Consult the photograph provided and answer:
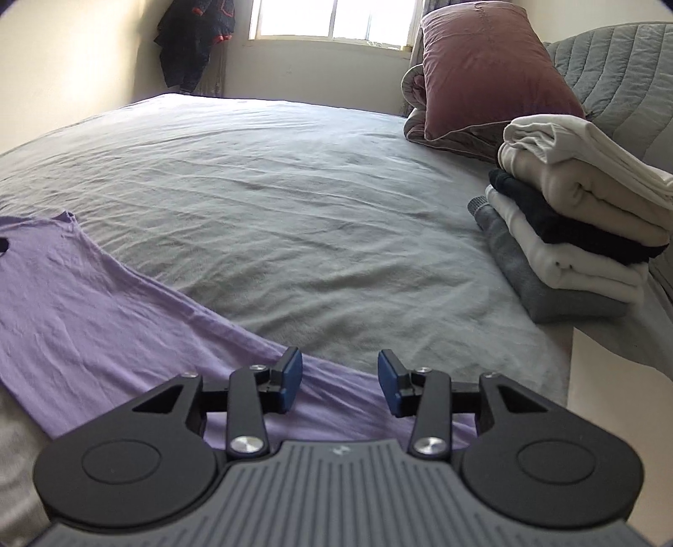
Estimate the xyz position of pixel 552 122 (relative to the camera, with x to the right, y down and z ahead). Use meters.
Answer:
(0.178, -0.131, 0.191)

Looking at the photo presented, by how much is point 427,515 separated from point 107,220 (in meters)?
0.405

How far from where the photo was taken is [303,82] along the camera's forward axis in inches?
88.00

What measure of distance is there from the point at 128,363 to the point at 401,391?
16.2cm

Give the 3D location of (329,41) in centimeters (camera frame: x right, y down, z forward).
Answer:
(-7.8, -194.5, 202.1)

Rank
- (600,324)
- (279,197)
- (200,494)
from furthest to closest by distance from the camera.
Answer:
(279,197), (600,324), (200,494)

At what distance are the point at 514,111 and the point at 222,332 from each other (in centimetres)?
73.8

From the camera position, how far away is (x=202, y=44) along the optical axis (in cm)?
182.2

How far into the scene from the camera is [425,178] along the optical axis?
52.1 centimetres

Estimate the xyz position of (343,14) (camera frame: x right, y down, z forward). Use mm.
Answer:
(45, -2263, 1964)

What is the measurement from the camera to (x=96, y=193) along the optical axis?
1.152ft

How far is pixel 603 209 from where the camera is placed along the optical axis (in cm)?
20.0

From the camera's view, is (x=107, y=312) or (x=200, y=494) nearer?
(x=200, y=494)

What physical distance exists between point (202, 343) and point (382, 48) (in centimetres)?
264.2

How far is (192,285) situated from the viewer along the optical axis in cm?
22.8

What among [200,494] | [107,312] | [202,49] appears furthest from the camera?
[202,49]

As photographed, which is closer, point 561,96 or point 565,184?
point 565,184

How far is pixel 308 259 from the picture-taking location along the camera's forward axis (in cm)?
28.3

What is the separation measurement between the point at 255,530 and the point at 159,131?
0.942 metres

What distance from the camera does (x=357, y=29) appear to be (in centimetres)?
203.9

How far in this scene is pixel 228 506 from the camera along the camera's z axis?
4.0 centimetres

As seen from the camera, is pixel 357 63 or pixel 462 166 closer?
pixel 462 166

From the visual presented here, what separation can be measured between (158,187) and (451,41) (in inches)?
31.70
